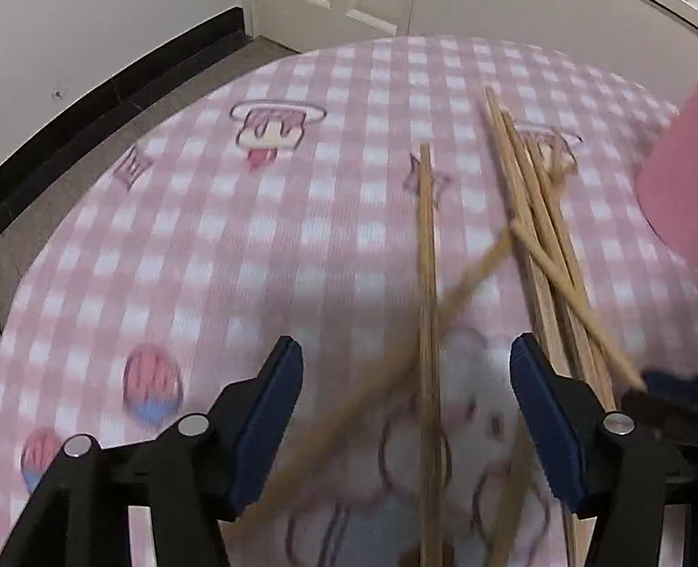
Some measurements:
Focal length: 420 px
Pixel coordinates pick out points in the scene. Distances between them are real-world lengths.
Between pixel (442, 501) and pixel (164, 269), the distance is 14 centimetres.
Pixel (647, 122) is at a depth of 23 centimetres.
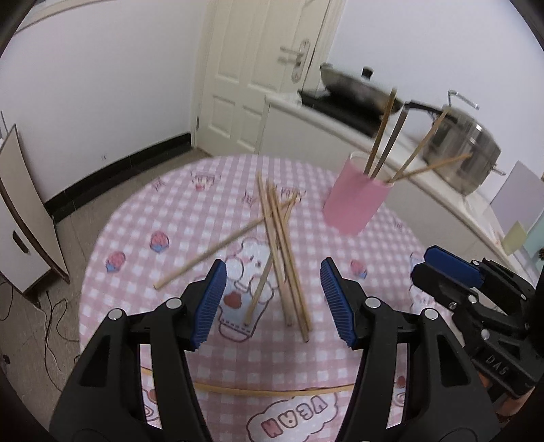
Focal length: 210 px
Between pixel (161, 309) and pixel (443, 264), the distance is 18 centimetres.
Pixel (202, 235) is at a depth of 26 centimetres.
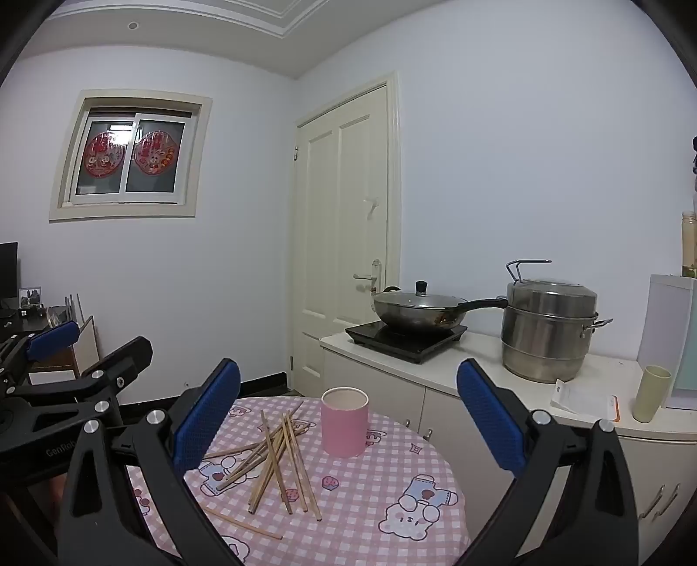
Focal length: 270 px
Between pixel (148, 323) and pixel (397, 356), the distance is 148 centimetres.
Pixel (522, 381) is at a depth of 53 centimetres.
